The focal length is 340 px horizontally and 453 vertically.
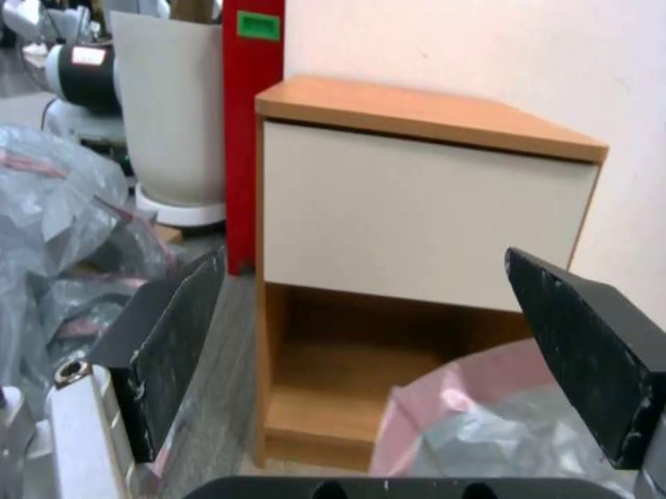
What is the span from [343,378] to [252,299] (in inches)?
14.56

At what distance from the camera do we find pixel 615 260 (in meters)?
0.743

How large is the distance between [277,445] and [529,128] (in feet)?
1.625

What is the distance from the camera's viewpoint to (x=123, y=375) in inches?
2.90

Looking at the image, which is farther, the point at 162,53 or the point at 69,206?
the point at 162,53

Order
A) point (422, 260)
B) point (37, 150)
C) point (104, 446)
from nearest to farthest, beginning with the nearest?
1. point (104, 446)
2. point (422, 260)
3. point (37, 150)

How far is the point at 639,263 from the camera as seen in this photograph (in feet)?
2.432

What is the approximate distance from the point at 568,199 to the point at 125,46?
41.72 inches

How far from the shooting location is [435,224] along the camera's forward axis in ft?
1.264

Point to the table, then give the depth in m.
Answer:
[415, 208], 0.380 m

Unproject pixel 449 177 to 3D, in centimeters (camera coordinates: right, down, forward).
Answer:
(12.5, -5.6, 36.6)

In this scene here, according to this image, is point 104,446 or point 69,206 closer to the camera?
point 104,446

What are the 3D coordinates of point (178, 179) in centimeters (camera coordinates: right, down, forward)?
(-46.5, -15.3, 103.6)

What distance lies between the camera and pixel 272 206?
389 mm

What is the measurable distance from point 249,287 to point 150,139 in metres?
0.444

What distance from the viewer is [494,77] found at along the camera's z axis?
0.639 metres

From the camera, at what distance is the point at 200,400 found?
651mm

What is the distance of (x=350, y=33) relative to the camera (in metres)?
0.634
